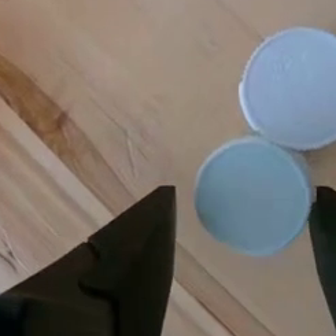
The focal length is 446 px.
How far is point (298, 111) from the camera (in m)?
0.10
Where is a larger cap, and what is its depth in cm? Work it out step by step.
Position in the image: (302, 88)
Edge pixels: (274, 142), (332, 34)
Size in the image = √((332 - 274)² + (142 - 34)²) = 123 px
Physical size ≈ 2.6 cm
Distance from the camera = focal length × physical size / size in the image = 446 × 2.6 / 123 = 9.4 cm
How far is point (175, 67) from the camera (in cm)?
16.9
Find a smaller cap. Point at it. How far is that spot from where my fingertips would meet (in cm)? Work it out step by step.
Where the fingertips would meet: at (251, 208), depth ≈ 11.0 cm
Smaller cap: at (250, 195), depth ≈ 9.9 cm
Ahead = object depth - fingertip depth = 9.9 - 11.0 = -1.1 cm
Right of the fingertips ≈ -0.1 cm
Down from the fingertips ≈ -0.5 cm
Distance = √(ahead² + right² + down²) = √((-1.1)² + (-0.1)² + (-0.5)²) = 1.2 cm
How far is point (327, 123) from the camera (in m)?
0.10
